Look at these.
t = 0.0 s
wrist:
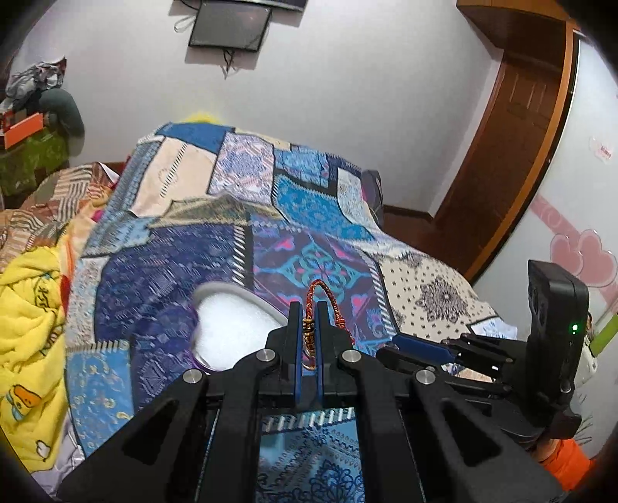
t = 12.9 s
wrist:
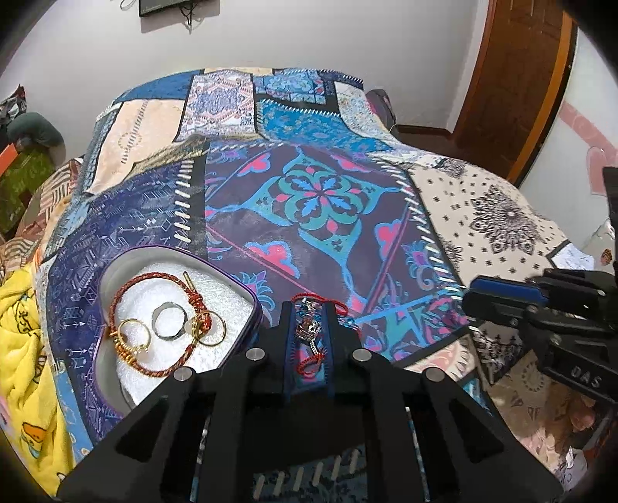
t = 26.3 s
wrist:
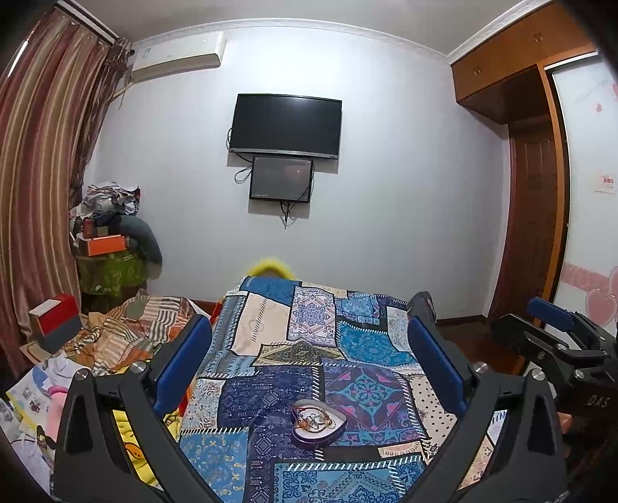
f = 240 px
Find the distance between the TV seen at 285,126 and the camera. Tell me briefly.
Approximately 1423 mm.

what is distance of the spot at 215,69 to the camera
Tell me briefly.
Estimated at 1348 mm.

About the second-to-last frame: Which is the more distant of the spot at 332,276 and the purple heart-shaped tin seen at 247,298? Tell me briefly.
The spot at 332,276, I'd say.

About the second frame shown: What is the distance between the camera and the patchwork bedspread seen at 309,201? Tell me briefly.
Close to 183 mm.

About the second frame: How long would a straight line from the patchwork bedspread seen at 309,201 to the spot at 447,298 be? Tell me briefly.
Best guess: 137 mm.

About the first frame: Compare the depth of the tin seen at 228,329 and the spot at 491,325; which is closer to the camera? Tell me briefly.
the tin seen at 228,329

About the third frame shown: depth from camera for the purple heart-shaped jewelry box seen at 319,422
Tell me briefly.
Roughly 330 mm.

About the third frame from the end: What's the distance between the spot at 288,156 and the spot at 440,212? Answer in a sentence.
My estimate is 1900 mm.

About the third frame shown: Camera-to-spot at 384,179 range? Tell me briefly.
Close to 1611 mm.

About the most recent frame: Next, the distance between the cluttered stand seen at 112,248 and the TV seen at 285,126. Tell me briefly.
approx 1388 mm

